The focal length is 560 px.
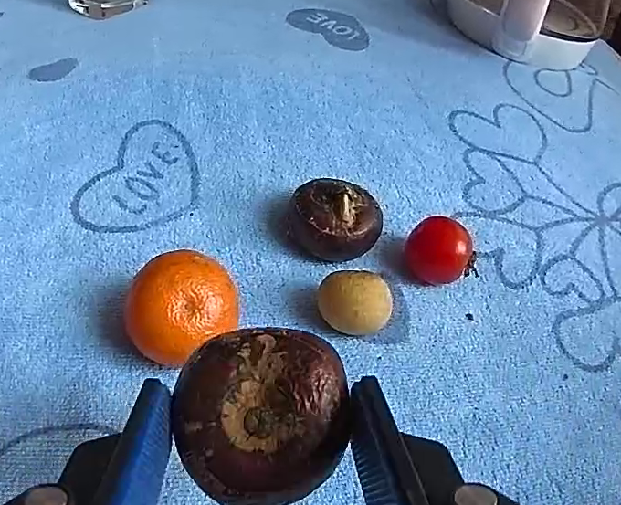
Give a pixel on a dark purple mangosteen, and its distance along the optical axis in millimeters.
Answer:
(260, 419), 113 millimeters

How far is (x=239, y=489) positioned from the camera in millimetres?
111

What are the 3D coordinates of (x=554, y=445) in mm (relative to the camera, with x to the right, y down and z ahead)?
(93, 72, 189)

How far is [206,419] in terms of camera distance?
113 mm

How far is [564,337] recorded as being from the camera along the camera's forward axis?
8.99 inches

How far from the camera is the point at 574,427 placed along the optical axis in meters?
0.20

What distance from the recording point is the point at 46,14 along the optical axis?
384mm

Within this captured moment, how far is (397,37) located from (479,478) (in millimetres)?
353

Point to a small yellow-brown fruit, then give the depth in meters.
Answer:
[354,300], 0.202 meters

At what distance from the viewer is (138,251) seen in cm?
22.6

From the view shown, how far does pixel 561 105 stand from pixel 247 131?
9.64 inches

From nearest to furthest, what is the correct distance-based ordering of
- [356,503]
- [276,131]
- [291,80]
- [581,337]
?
[356,503] < [581,337] < [276,131] < [291,80]

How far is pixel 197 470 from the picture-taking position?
0.370 ft

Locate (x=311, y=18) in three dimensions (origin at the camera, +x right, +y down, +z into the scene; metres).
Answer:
(0.004, -0.190, 0.430)

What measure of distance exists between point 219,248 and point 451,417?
11.7 centimetres

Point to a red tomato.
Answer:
(438, 248)

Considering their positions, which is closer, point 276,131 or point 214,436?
point 214,436

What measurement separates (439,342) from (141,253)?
12.7cm

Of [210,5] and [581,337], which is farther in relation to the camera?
[210,5]

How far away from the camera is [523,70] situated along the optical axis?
42.2cm
